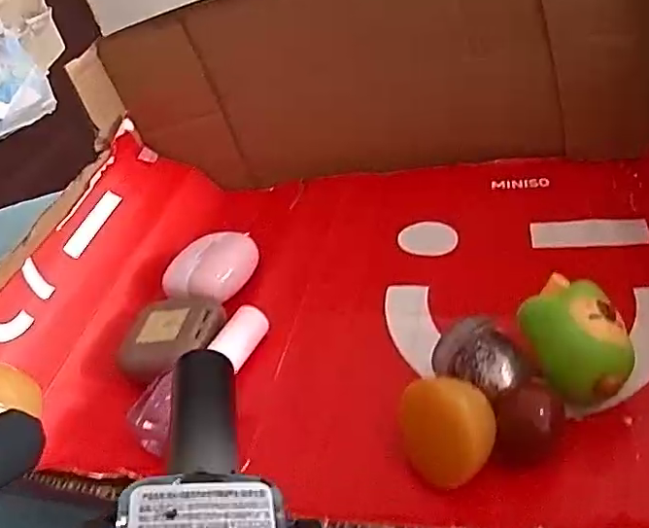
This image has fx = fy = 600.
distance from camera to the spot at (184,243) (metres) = 0.37
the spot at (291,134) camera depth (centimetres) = 39
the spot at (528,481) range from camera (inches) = 7
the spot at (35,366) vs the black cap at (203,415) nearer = black cap at (203,415)
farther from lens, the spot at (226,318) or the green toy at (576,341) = spot at (226,318)
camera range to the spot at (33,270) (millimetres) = 303
